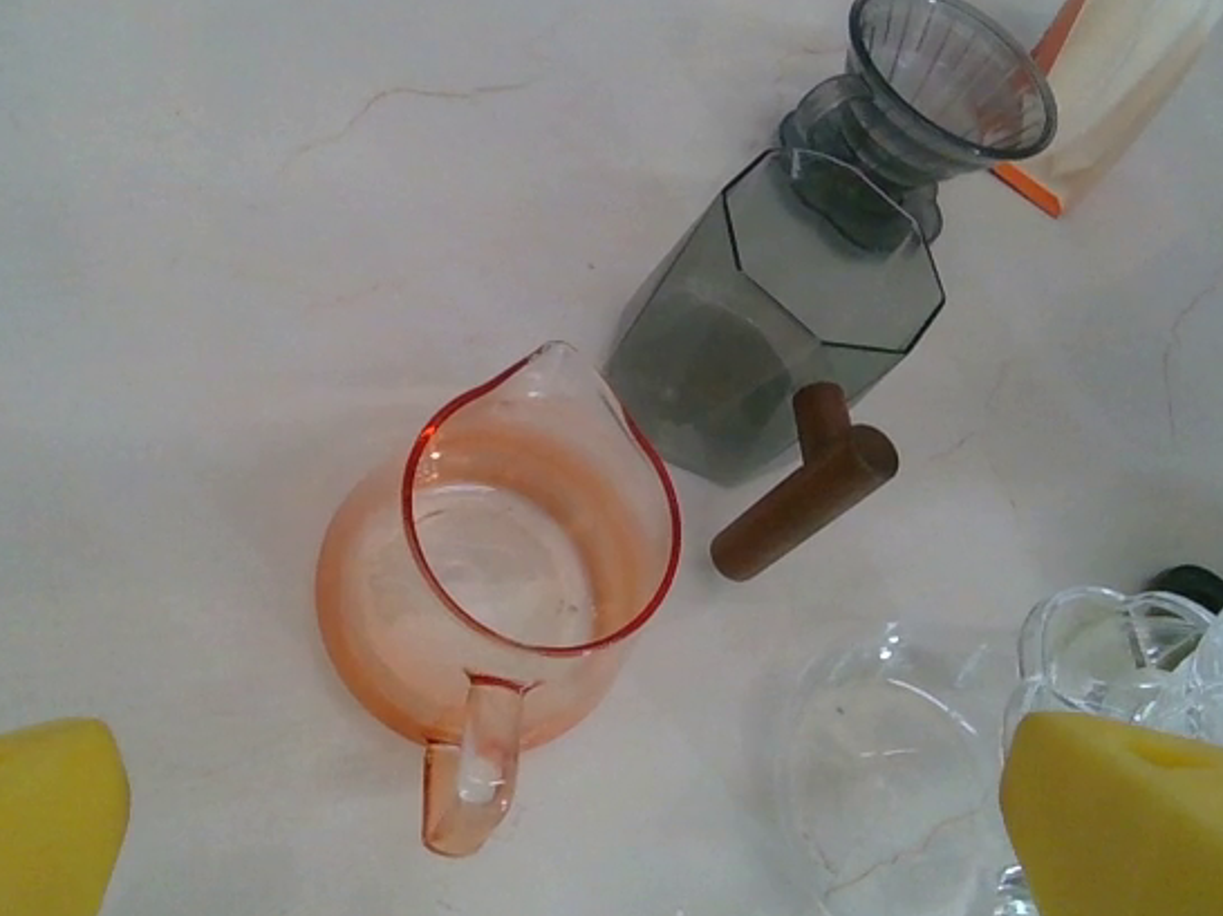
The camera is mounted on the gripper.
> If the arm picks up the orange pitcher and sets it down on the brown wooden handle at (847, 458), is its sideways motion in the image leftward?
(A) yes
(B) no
B
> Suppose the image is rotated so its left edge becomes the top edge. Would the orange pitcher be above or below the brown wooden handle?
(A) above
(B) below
A
